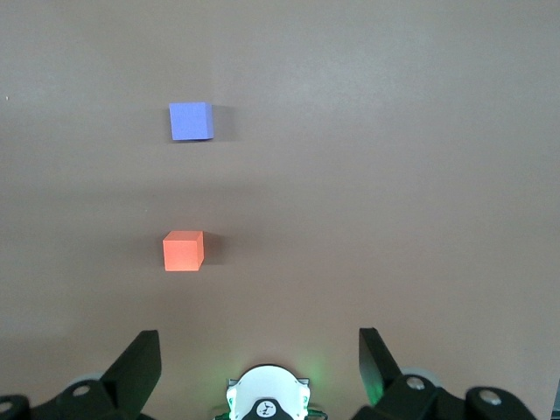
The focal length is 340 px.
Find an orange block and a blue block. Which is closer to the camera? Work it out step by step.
Orange block: at (184, 247), depth ≈ 62.3 cm
Blue block: at (191, 117), depth ≈ 56.6 cm
Depths: 56.6 < 62.3
Closer to the camera: blue block
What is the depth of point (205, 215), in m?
0.668
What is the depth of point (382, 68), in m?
0.602
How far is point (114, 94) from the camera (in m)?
0.608
